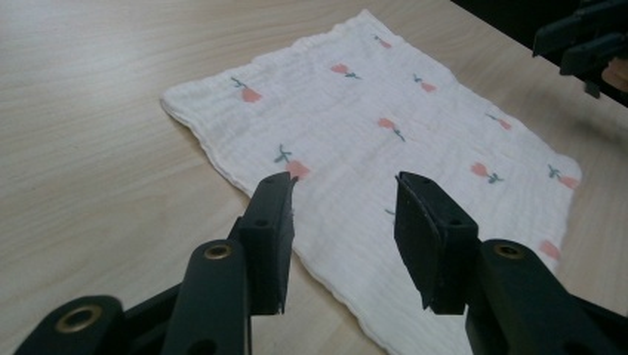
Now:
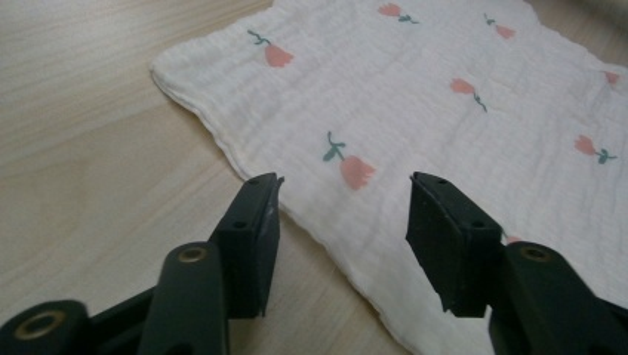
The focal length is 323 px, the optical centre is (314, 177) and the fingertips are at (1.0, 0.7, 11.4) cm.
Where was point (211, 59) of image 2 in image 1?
[202, 94]
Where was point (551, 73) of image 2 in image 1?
[459, 118]
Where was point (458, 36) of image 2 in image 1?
[390, 89]
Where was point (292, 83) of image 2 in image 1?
[259, 113]
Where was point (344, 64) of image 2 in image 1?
[299, 103]
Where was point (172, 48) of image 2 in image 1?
[176, 86]
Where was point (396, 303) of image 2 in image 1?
[371, 307]
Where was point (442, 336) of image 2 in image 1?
[411, 336]
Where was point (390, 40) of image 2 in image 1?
[336, 89]
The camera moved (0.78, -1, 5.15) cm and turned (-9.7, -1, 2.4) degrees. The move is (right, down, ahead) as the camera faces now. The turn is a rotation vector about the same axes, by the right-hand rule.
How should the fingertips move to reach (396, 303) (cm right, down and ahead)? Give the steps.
Same point in image 1: (371, 307)
Lens distortion: small
Without the rotation = (371, 307) rotated by (9.7, 1, -2.4) degrees = (378, 245)
Shift in y = 245 - 303 = -58 px
Pixels from centre = 245 - 177 = 68 px
Depth = (focal length · move down - pixels from centre · move ahead) / shift = (323 · (-1) - 68 · 5.15) / (-58) = (-323 - 350.2) / (-58) = -673.2 / (-58) = 11.6 cm
Right of the camera = (x - centre x) · depth / focal length = (396 - 314) · 11.6 / 323 = 2.9 cm
Down from the camera = (y - centre y) · depth / focal length = (303 - 177) · 11.6 / 323 = 4.5 cm
From the fingertips = (right, down, depth) - fingertips = (2.9, 4.5, 11.6) - (1.0, 0.7, 11.4) = (1.9, 3.8, 0.2) cm
Would the fingertips close on that exact spot? no
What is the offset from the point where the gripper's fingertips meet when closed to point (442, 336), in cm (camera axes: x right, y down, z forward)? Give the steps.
Same point in image 1: (411, 336)
Lens distortion: small
Without the rotation = (411, 336) rotated by (9.7, 1, -2.4) degrees = (416, 269)
Shift in y = 269 - 336 = -67 px
Pixels from centre = 269 - 177 = 92 px
Depth = (focal length · move down - pixels from centre · move ahead) / shift = (323 · (-1) - 92 · 5.15) / (-67) = (-323 - 473.8) / (-67) = -796.8 / (-67) = 11.9 cm
Right of the camera = (x - centre x) · depth / focal length = (442 - 314) · 11.9 / 323 = 4.7 cm
Down from the camera = (y - centre y) · depth / focal length = (336 - 177) · 11.9 / 323 = 5.9 cm
From the fingertips = (right, down, depth) - fingertips = (4.7, 5.9, 11.9) - (1.0, 0.7, 11.4) = (3.7, 5.2, 0.5) cm
Would the fingertips close on that exact spot? no
